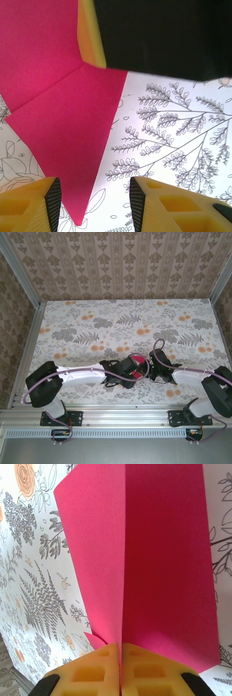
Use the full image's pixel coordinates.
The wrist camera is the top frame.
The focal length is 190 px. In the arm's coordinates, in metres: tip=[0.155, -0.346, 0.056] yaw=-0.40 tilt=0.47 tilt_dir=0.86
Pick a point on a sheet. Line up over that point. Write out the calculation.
Sheet: at (61, 119)
Going straight down, the gripper lands at: (86, 163)
Offset right in the image ≈ -0.017 m
Offset up in the image ≈ 0.032 m
Image right, in the arm's axes = (cos(yaw), sin(yaw)) = (cos(-0.40), sin(-0.40)) = (0.921, -0.389)
Image up, in the arm's axes = (-sin(yaw), cos(yaw)) = (0.389, 0.921)
Move = offset right × image right + offset up × image up = -0.017 × (0.921, -0.389) + 0.032 × (0.389, 0.921) = (-0.003, 0.036) m
Target = tip + move = (0.155, -0.346) + (-0.003, 0.036) = (0.152, -0.310) m
Distance to move = √((-0.003)² + 0.036²) = 0.036 m
Lined up before the move (within 0.02 m)? 0.036 ≥ 0.02, so no
